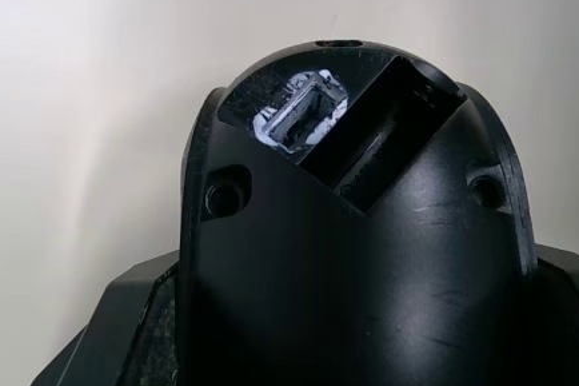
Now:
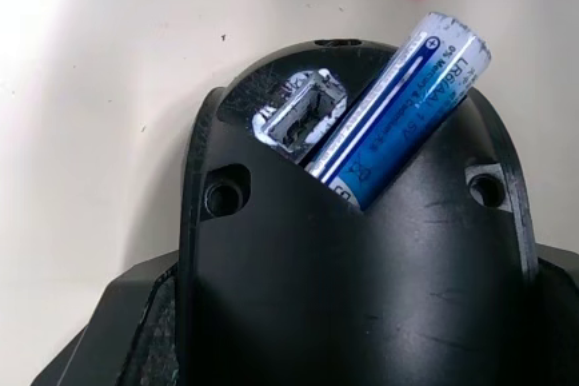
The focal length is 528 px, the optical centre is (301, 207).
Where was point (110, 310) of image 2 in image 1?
on the gripper
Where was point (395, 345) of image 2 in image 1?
moved
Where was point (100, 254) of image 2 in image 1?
hidden
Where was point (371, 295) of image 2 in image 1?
moved
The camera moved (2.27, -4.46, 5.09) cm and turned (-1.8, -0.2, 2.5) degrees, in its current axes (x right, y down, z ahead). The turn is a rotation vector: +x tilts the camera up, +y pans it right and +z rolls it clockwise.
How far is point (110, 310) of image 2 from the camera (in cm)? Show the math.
Match in image 1: it moves with the camera, so can't triangulate
Depth ≈ 7.1 cm
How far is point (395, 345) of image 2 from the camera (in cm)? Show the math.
Match in image 1: it moved, so can't triangulate
Depth ≈ 7.8 cm
